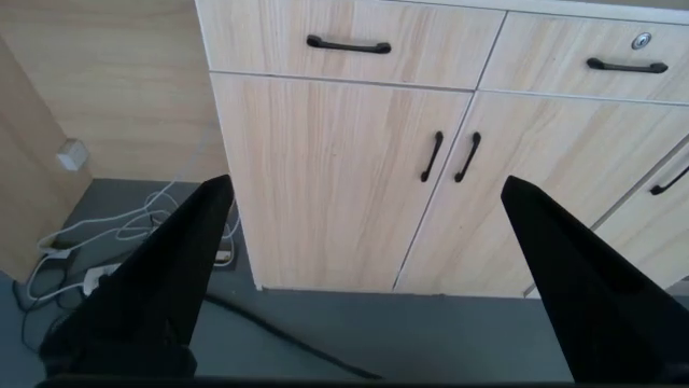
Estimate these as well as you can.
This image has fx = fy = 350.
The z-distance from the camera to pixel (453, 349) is 42 in.
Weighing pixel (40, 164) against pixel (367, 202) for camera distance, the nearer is pixel (367, 202).
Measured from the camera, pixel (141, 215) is 50 in away.
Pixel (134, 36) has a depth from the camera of 38 in.
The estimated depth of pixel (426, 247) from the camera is 36 in.
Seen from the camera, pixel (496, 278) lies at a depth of 41 in.
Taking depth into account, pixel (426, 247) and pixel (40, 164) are 48 in apart.
